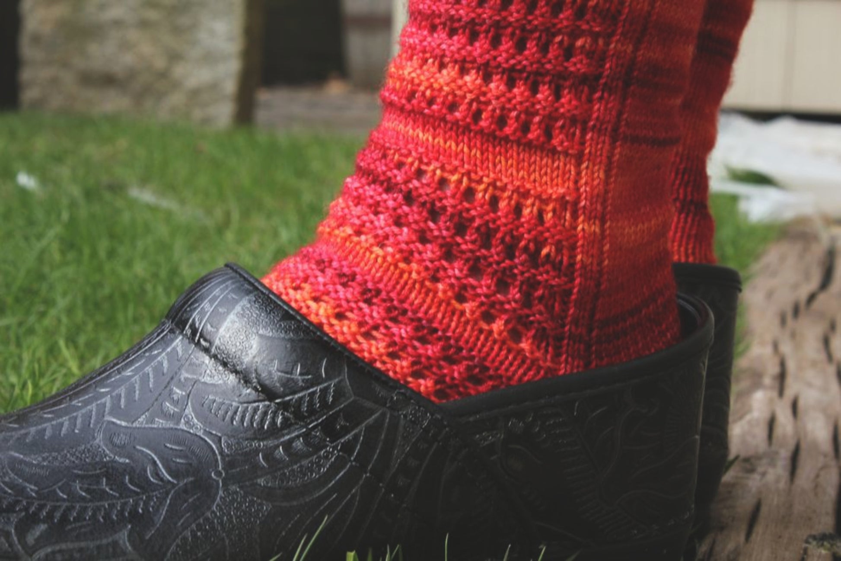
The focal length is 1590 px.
camera range to the black shoe at (716, 371): 57.9cm
